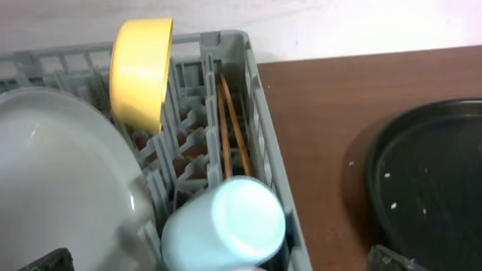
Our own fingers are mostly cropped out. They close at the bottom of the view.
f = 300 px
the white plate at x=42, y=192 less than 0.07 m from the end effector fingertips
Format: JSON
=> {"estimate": false}
